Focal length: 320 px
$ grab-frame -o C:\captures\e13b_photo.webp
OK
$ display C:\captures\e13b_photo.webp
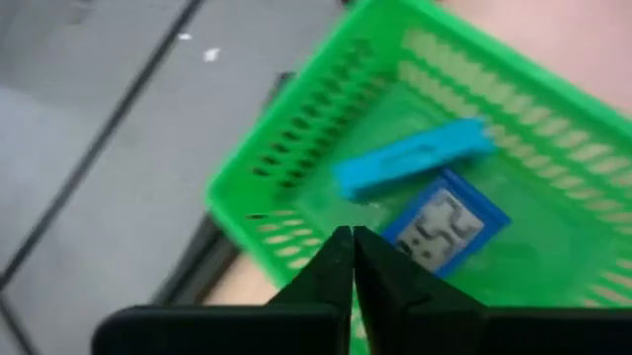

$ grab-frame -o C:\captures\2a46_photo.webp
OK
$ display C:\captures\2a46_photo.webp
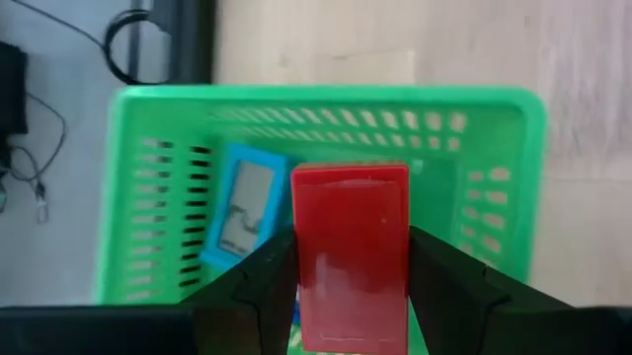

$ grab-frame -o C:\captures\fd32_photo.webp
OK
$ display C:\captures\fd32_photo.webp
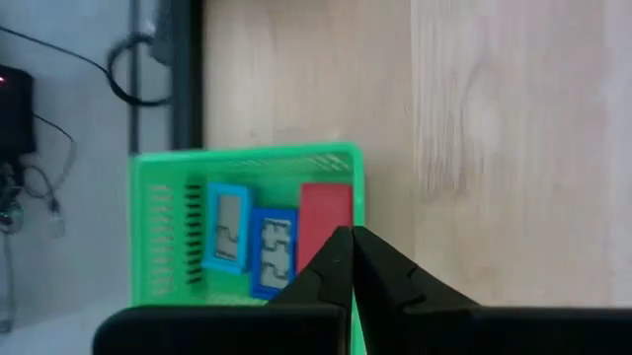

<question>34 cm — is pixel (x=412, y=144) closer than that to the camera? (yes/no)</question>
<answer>yes</answer>
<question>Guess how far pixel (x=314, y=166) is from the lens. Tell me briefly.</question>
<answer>Around 18.5 cm.</answer>
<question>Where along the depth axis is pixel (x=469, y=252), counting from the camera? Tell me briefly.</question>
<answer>About 17.5 cm from the camera.</answer>
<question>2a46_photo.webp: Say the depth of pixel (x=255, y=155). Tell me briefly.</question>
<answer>Depth: 14.3 cm.</answer>
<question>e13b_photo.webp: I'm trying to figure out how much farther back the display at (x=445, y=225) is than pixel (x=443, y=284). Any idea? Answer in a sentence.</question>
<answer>The display at (x=445, y=225) is farther by 6.8 cm.</answer>
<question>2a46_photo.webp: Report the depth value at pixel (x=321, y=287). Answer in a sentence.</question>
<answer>I'd say 9.6 cm.</answer>
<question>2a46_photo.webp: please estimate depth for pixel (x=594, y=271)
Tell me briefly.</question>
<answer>Looks like 11.2 cm.</answer>
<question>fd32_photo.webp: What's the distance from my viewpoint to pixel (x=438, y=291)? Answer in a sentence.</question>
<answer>That's 6.3 cm.</answer>
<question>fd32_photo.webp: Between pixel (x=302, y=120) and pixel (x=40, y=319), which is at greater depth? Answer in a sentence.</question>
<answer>It's pixel (x=40, y=319).</answer>
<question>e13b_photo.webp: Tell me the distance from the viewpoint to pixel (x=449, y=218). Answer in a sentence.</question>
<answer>The depth is 13.4 cm.</answer>
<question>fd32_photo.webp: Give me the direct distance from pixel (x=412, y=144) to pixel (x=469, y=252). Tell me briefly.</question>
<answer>roughly 6.8 cm</answer>
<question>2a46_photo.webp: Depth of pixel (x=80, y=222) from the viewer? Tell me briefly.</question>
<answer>140.3 cm, roughly.</answer>
